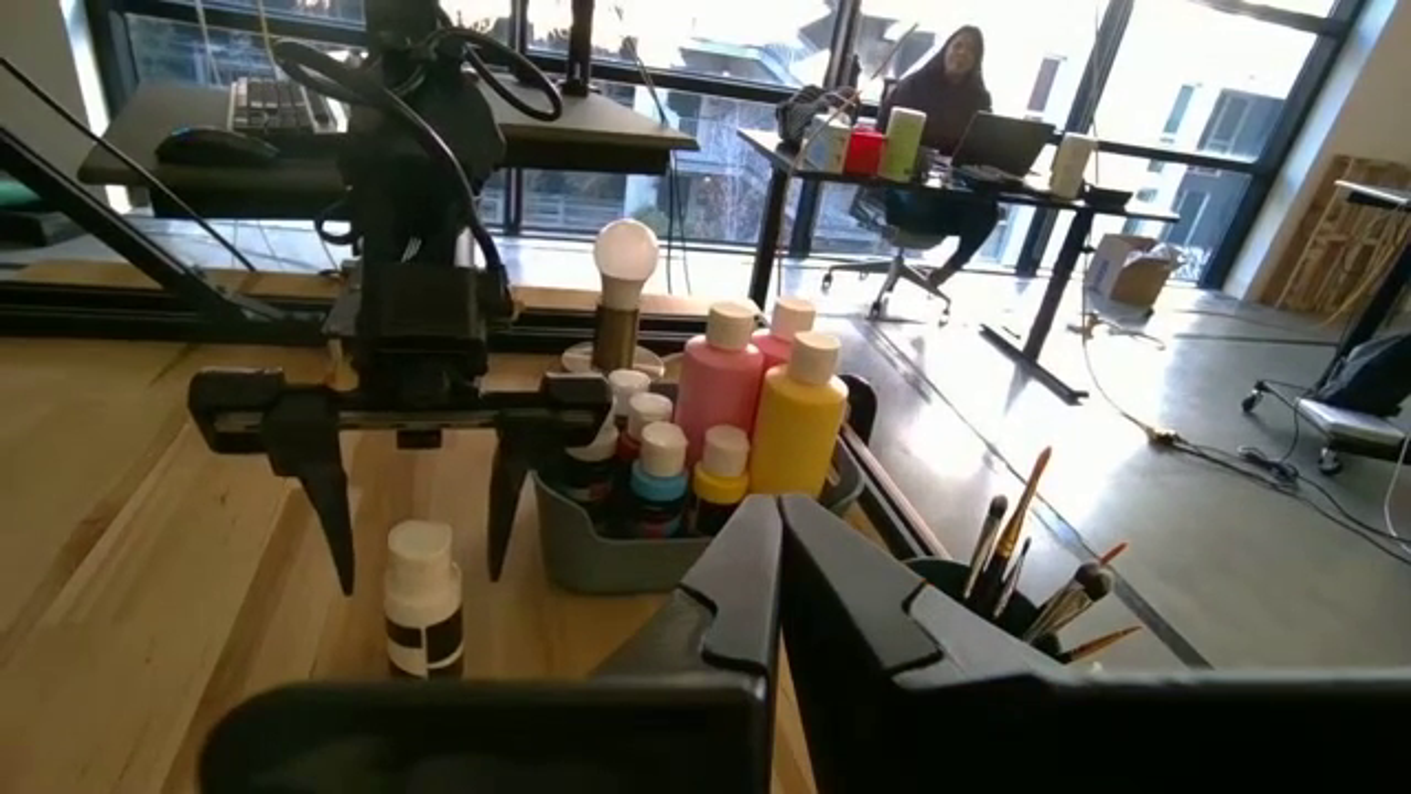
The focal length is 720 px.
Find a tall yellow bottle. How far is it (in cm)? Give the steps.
Pixel: (805, 393)
Edges: (758, 407), (840, 423)
Apparent size = √((840 − 758)² + (423 − 407)²) = 84 px
Actual size ≈ 4.9 cm
Depth = focal length × actual size / apparent size = 720 × 4.9 / 84 = 42.0 cm
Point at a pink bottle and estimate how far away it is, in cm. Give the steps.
Pixel: (722, 362)
Edges: (679, 379), (757, 392)
Apparent size = √((757 − 679)² + (392 − 379)²) = 79 px
Actual size ≈ 4.9 cm
Depth = focal length × actual size / apparent size = 720 × 4.9 / 79 = 44.7 cm
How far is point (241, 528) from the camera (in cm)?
43.6
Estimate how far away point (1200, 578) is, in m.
2.01
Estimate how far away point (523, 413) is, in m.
0.34
